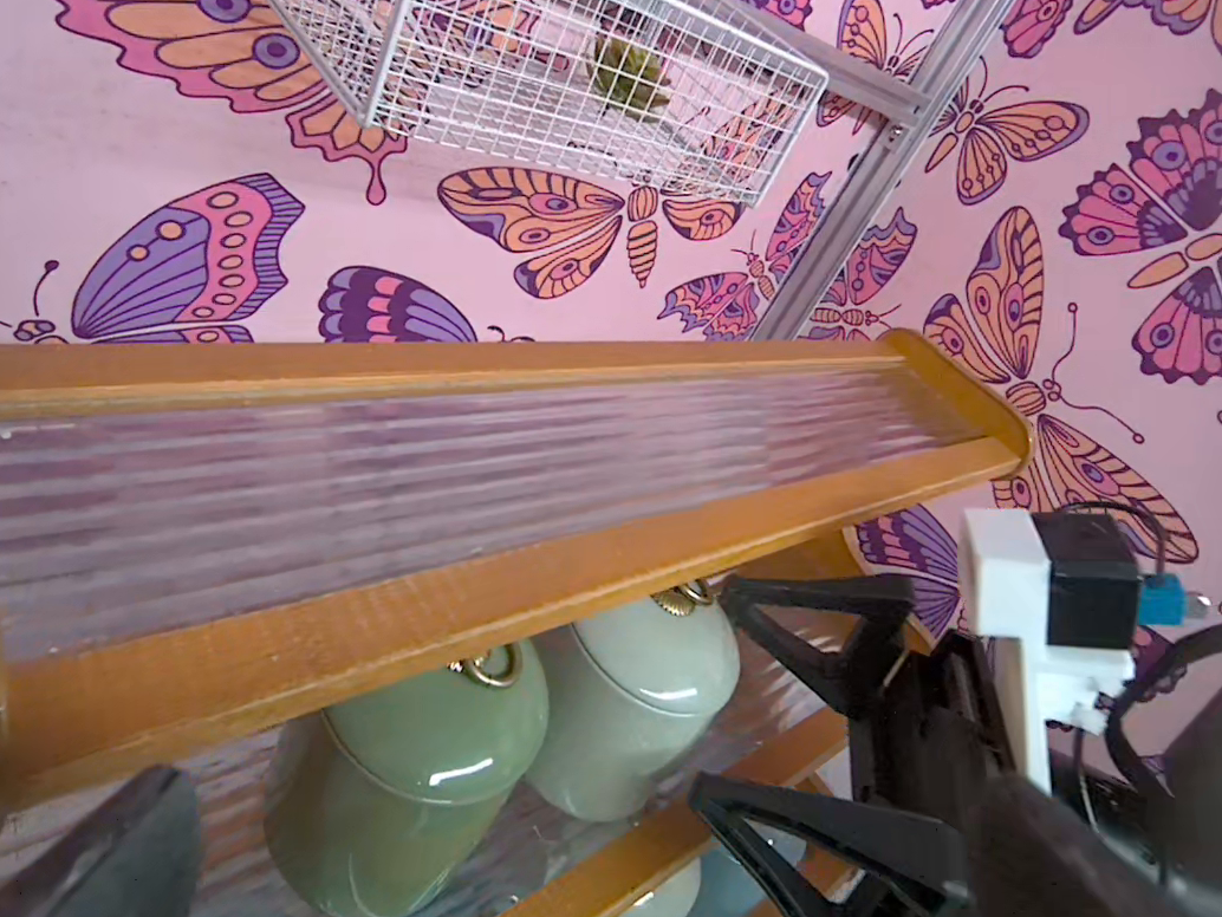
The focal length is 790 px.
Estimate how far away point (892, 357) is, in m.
0.484
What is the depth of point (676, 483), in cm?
27.8
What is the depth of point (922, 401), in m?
0.461
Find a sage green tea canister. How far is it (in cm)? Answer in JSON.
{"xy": [402, 766], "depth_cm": 21.9}
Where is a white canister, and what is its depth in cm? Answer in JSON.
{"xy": [645, 662], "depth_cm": 28.4}
